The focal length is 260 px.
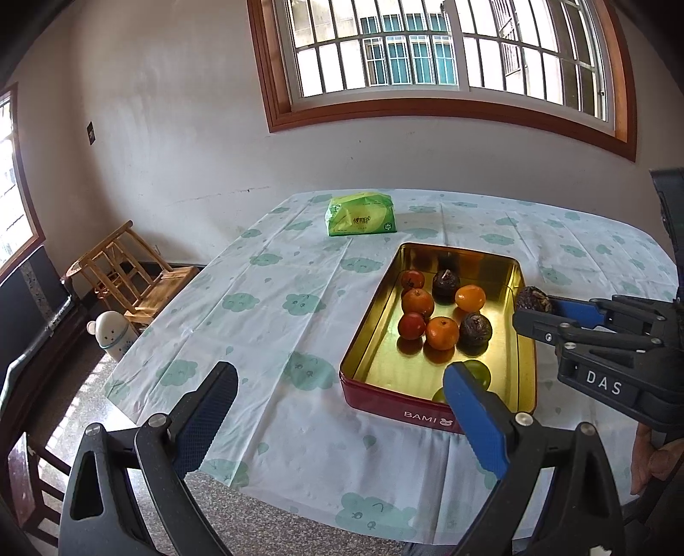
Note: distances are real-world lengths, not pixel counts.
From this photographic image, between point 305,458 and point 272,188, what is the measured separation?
1.11 m

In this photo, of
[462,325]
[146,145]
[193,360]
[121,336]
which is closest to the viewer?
[462,325]

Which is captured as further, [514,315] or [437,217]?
[437,217]

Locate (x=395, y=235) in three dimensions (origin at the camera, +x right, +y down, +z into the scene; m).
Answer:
(0.107, -0.106, 0.493)

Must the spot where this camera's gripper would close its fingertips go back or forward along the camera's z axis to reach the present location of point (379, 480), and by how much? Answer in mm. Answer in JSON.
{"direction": "forward", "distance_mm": 45}

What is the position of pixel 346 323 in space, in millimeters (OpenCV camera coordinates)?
(8, 41, 329)

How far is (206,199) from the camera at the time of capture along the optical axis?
4.094ft

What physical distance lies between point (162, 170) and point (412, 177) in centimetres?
142.2

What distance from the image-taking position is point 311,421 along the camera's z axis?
0.752 ft

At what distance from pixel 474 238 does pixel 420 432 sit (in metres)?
0.39

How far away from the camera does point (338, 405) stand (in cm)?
24.1

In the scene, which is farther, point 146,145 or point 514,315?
point 146,145

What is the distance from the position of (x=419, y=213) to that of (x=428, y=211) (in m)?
0.03

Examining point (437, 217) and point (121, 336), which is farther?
point (121, 336)

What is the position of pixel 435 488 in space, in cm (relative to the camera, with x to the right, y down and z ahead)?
(7.8, 16.2, 16.0)

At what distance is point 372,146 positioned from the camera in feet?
2.81

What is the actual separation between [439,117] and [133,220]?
2.20 m

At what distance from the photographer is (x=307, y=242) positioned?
0.52 meters

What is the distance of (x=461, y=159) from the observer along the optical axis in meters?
0.77

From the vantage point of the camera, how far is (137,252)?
1.56 m

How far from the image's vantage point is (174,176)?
121.6 cm

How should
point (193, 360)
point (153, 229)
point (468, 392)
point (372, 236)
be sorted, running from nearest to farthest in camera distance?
point (468, 392) → point (193, 360) → point (372, 236) → point (153, 229)

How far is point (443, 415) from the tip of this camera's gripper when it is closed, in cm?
12.0

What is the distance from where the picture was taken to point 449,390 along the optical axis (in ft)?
0.34

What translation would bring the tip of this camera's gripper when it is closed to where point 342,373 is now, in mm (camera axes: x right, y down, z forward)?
(2, 35, 83)

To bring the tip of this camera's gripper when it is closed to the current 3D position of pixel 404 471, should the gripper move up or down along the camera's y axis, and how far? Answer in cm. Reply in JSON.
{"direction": "down", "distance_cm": 11.7}

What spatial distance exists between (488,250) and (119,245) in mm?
1517
